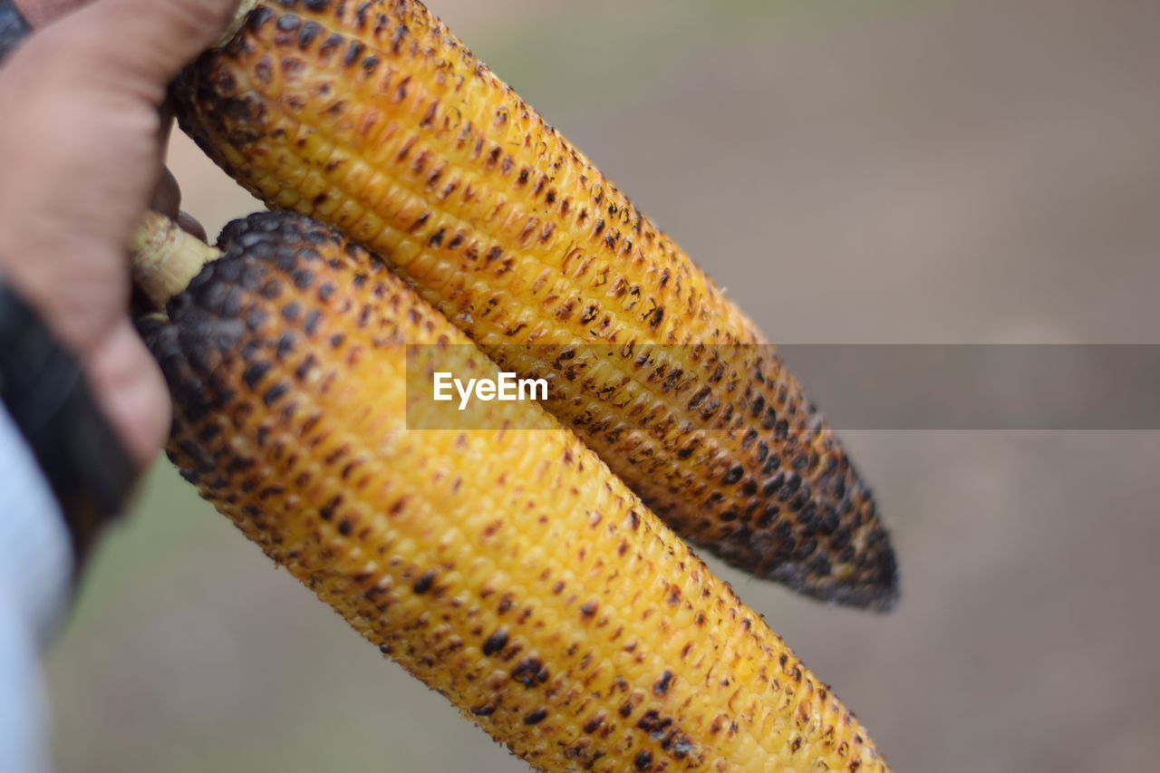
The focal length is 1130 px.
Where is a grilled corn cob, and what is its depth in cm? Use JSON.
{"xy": [468, 526], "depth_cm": 19.7}
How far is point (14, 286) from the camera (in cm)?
16.8
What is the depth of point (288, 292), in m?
0.190
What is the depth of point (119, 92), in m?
0.181
